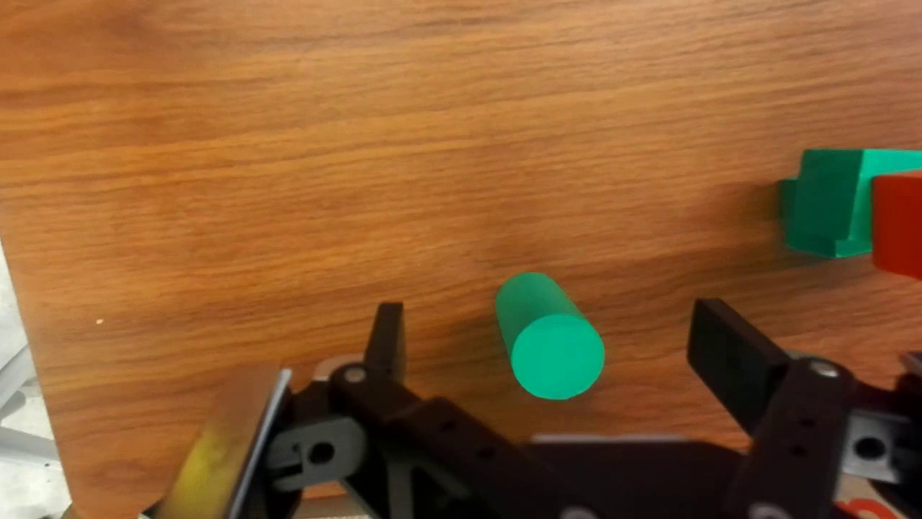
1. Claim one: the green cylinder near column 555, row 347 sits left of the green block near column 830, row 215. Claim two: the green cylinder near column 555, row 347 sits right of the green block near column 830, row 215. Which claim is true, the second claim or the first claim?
the first claim
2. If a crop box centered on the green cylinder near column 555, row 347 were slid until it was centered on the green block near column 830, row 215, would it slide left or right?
right
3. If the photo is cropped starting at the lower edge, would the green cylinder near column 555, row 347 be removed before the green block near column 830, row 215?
yes
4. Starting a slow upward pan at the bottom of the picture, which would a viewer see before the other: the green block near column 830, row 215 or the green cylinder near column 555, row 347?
the green cylinder
